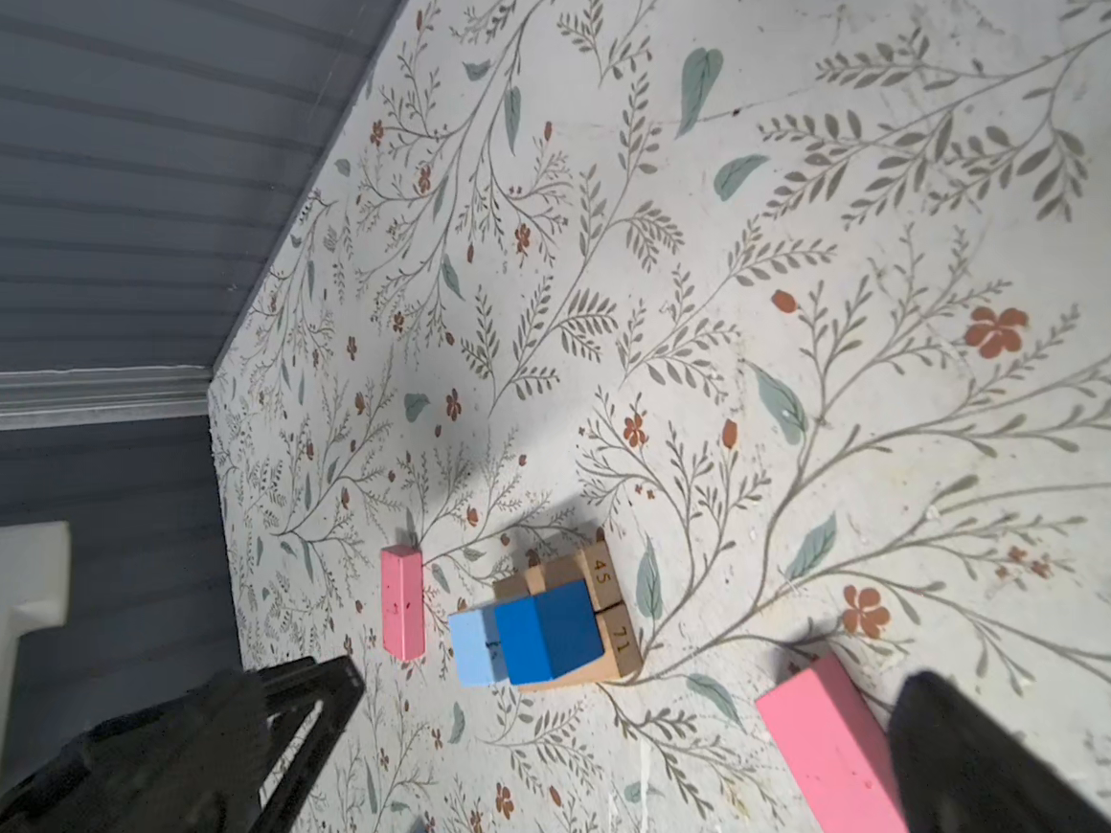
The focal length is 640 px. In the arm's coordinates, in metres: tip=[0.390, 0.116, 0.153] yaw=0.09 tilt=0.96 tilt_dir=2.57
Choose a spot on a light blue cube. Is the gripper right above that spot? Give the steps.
Light blue cube: at (474, 625)
Going straight down, the gripper lands at: (931, 540)
Offset right in the image ≈ -0.177 m
Offset up in the image ≈ -0.058 m
Image right, in the arm's axes = (cos(yaw), sin(yaw)) = (cos(0.09), sin(0.09)) = (0.996, 0.090)
Image up, in the arm's axes = (-sin(yaw), cos(yaw)) = (-0.090, 0.996)
Move = offset right × image right + offset up × image up = -0.177 × (0.996, 0.090) + (-0.058) × (-0.090, 0.996) = (-0.171, -0.074) m
Target = tip + move = (0.390, 0.116) + (-0.171, -0.074) = (0.219, 0.042) m
Length of the move = √((-0.171)² + (-0.074)²) = 0.186 m
Lined up (within 0.02 m)? 0.186 ≥ 0.02, so no
